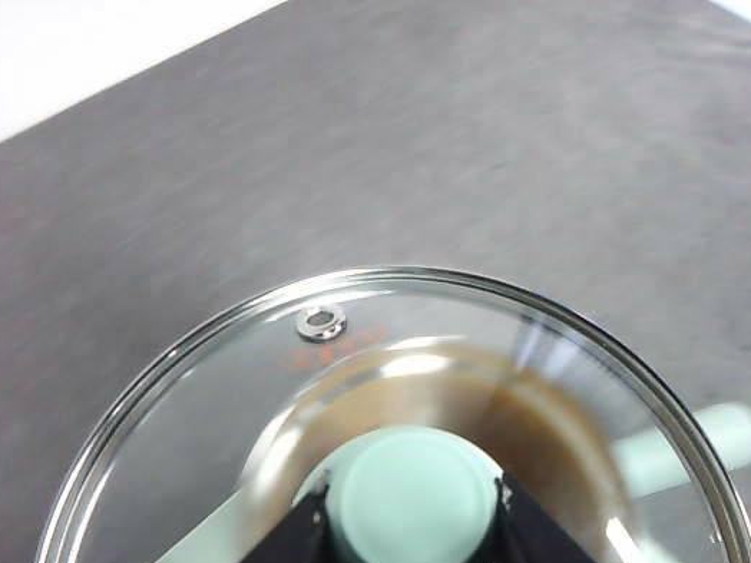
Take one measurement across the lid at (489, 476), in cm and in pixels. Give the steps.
True span ≈ 15.5 cm
Edges: (68, 476), (725, 476)
Span in pixels = 725 - 68 = 657 px
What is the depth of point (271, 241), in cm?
49.1
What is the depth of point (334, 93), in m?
0.585
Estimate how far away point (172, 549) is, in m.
0.155
